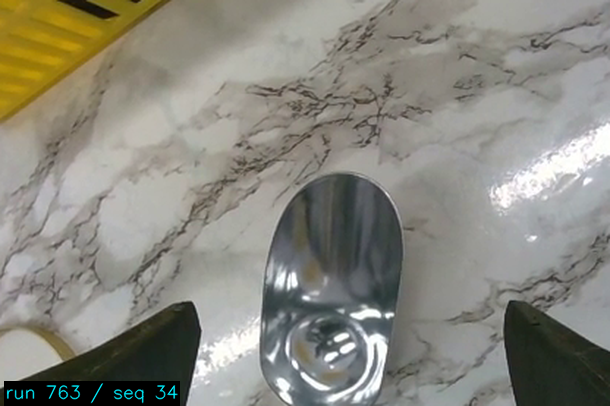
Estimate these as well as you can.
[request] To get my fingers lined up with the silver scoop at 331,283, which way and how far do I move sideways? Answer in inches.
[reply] Best guess: 0.4 in to the left.
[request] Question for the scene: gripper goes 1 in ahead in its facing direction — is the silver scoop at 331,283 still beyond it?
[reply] yes
